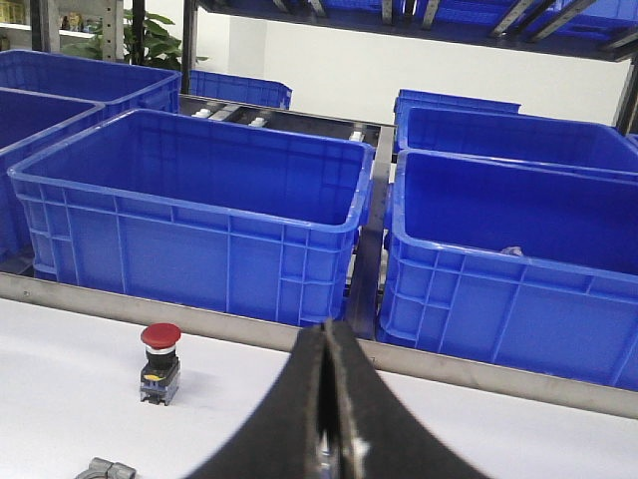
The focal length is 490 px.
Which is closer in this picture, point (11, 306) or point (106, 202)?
point (106, 202)

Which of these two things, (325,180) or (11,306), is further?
(325,180)

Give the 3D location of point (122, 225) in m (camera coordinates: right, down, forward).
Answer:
(-0.243, -0.005, 0.596)

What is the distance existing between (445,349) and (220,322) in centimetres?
28.0

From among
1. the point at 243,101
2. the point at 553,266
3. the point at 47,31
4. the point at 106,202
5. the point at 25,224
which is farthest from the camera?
the point at 243,101

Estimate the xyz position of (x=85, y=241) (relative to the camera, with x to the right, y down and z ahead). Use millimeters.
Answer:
(-300, 16, 621)

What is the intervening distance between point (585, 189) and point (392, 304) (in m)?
0.402

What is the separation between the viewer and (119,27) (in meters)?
1.599

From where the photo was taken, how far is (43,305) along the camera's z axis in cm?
65.6

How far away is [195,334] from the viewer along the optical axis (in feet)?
2.073

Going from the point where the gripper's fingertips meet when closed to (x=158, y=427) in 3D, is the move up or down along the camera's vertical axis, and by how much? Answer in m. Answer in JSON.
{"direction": "down", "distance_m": 0.160}

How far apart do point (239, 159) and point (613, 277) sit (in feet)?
1.916

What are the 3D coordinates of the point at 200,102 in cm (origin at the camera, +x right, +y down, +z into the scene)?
(-36.4, -37.8, 146.4)

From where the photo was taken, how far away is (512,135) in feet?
3.495

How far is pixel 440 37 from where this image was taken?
212.4 cm

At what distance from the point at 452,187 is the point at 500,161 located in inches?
3.40

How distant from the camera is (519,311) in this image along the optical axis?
0.549m

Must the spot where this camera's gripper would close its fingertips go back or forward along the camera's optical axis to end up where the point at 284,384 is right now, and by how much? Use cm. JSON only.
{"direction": "back", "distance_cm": 3.0}

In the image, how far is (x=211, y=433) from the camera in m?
0.478

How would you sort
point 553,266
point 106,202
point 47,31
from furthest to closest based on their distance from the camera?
point 47,31
point 106,202
point 553,266

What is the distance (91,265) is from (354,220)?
35.1cm

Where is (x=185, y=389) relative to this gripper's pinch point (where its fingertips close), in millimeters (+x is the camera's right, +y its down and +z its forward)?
(-149, 142, 414)

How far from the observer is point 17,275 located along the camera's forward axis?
0.653 m

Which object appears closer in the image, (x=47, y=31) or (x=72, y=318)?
(x=72, y=318)

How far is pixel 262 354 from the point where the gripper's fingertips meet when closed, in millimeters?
509

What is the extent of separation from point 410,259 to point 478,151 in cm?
63.0

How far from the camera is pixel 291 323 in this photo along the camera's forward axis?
2.026ft
